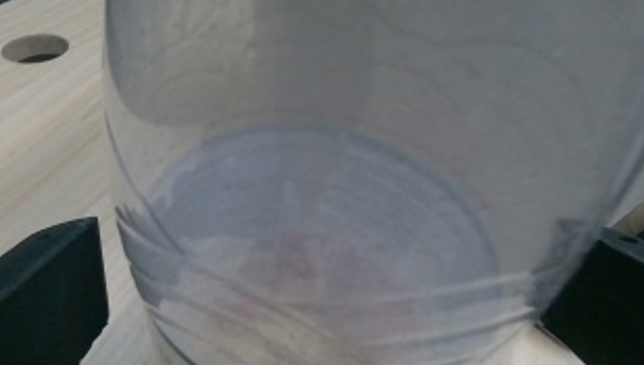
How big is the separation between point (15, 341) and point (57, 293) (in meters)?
0.010

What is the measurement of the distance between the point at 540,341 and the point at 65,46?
39.7 centimetres

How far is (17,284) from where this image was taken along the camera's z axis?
0.057 meters

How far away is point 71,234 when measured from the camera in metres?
0.071

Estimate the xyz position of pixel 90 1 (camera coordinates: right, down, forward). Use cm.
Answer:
(-22.0, -17.3, 41.8)

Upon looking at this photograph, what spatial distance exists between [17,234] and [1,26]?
250 millimetres

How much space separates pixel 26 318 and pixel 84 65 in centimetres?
33.3

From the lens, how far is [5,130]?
0.898 feet

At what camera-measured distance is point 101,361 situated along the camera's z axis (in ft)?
0.585

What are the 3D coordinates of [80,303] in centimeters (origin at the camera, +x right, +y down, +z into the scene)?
(-4.1, 2.0, 7.2)

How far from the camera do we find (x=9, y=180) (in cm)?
24.4

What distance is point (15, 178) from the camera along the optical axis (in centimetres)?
24.6

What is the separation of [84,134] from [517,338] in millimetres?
274

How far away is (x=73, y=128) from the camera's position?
0.285 metres

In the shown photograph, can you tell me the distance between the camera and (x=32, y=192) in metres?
0.240

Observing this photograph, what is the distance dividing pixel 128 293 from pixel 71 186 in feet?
0.276

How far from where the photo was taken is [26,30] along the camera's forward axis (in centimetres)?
36.7

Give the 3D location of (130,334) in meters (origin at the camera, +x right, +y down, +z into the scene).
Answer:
(-0.084, 0.067, 0.189)
